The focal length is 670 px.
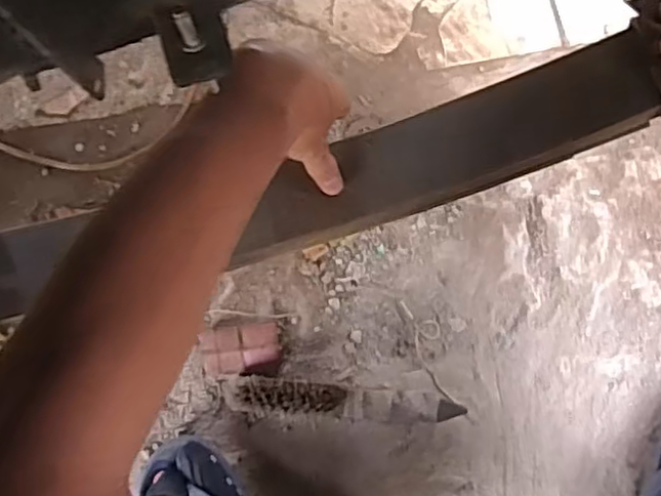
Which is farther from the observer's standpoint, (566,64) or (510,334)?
(510,334)

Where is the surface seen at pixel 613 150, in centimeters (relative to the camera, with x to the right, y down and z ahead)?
(32.6, -11.3, 75.3)

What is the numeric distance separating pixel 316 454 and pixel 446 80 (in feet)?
1.485

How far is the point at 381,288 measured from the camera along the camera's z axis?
0.722 metres

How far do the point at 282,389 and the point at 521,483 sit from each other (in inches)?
10.52

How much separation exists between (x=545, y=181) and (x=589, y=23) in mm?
231

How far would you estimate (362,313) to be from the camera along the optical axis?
71.5 cm

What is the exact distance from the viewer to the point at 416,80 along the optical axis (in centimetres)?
79.4

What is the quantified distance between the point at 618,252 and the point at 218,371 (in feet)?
1.463

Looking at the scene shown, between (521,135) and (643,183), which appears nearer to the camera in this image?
(521,135)

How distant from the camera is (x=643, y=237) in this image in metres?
0.721

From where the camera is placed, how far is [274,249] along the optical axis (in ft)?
1.596

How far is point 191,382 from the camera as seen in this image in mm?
692

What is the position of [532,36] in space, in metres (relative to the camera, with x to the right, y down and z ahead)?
(0.247, -0.259, 0.807)

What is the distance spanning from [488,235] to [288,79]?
1.379 feet

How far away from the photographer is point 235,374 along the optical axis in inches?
27.30

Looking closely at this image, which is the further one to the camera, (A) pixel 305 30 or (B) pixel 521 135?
(A) pixel 305 30

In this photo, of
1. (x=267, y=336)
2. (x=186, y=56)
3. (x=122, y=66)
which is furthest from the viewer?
(x=122, y=66)

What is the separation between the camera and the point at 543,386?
693 millimetres

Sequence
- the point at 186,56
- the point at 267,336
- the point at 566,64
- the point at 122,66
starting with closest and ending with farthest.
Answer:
1. the point at 186,56
2. the point at 566,64
3. the point at 267,336
4. the point at 122,66

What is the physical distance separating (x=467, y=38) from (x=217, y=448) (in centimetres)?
54.9

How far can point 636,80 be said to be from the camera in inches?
18.63

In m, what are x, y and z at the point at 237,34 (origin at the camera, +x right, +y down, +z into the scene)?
(-0.111, -0.255, 0.806)
